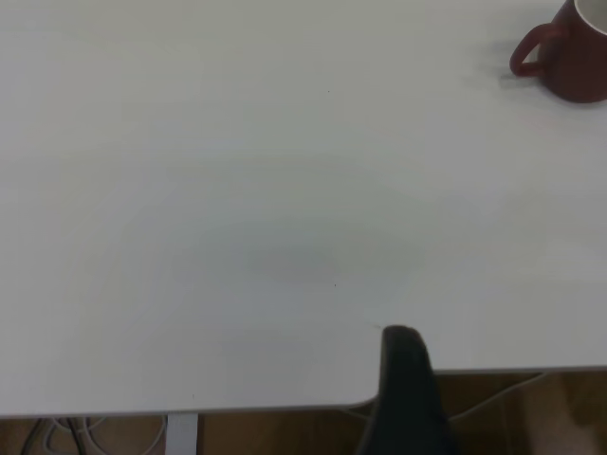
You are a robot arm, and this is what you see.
- Of the two, pixel (304, 130) and pixel (227, 381), which one is farther back? Answer in a sentence.
- Pixel (304, 130) is more distant.
- Of the two, pixel (280, 138) and pixel (555, 400), which one is farther back? Answer in a sentence.
- Pixel (555, 400) is more distant.
- Estimate the distance between the camera and pixel (399, 286). Tell me briefly.
- Close to 0.497 m.
- Camera distance of pixel (568, 170)? Answer in a sentence.
- I'd say 0.550 m.
- How much distance separates the camera from pixel (334, 313)? Answer in a sentence.
- I'd say 0.486 m.
- Any idea how far pixel (399, 286) is from pixel (304, 130)? Tell me briefly.
- Roughly 0.180 m.
- Report the point-to-point distance between pixel (334, 313) and pixel (555, 400). Tell me briefly.
- Approximately 0.944 m.
- How distant is pixel (227, 381) from pixel (568, 170)? Answer in a sentence.
- I'd say 0.366 m.
